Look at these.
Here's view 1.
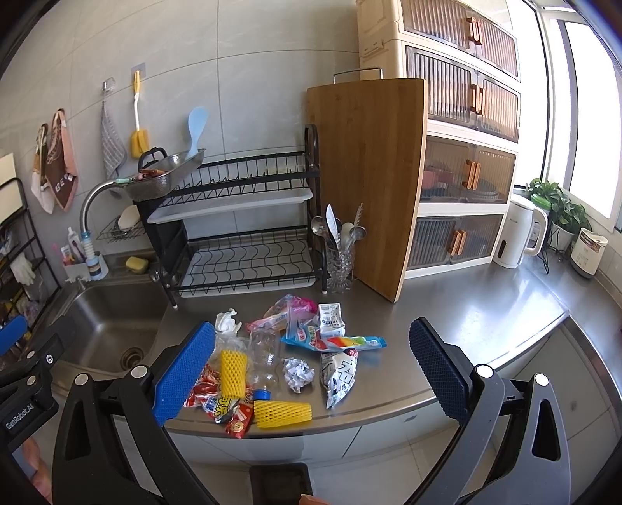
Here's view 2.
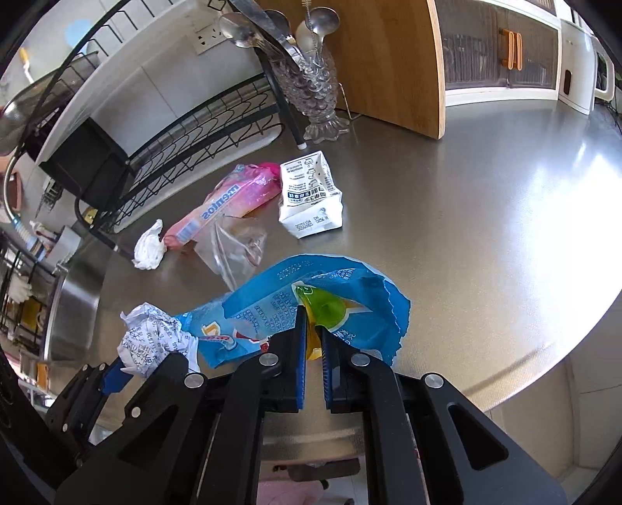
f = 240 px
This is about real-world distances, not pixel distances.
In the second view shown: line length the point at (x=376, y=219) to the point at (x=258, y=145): 7.5 in
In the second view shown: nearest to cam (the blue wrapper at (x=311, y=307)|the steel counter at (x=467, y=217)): the blue wrapper
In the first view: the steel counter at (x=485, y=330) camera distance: 17.3 in
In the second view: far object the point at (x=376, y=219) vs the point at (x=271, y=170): the point at (x=271, y=170)
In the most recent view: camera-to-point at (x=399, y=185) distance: 8.4 in
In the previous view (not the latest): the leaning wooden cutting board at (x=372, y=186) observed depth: 18.7 in
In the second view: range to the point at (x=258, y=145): 11.3 in
